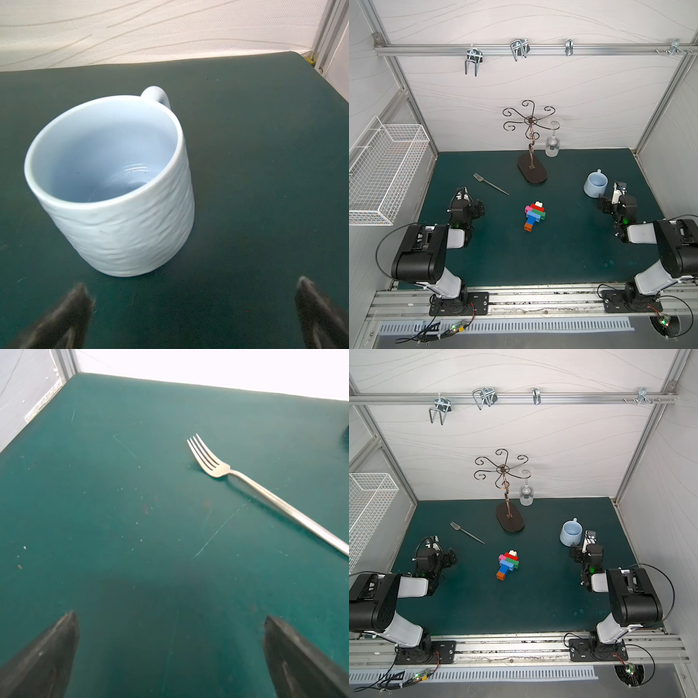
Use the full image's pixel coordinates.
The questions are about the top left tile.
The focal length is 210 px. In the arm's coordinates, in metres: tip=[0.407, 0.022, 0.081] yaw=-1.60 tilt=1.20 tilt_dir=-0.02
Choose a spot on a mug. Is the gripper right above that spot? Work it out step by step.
Mug: pixel (136, 232)
Where the gripper would land: (186, 327)
Offset right in the picture ≈ -0.031 m
Offset up in the picture ≈ 0.038 m
Picture right, in the arm's axes = (cos(yaw), sin(yaw)) = (cos(-1.60), sin(-1.60)) = (-0.029, -1.000)
Picture up, in the arm's axes = (-sin(yaw), cos(yaw)) = (1.000, -0.029)
Move = offset right × picture right + offset up × picture up = -0.031 × (-0.029, -1.000) + 0.038 × (1.000, -0.029) = (0.039, 0.030) m
Goal = tip + move = (0.407, 0.022) + (0.039, 0.030) = (0.446, 0.052) m
Length of the move = √(0.039² + 0.030²) = 0.049 m
Lined up (within 0.02 m)? 0.049 ≥ 0.02, so no
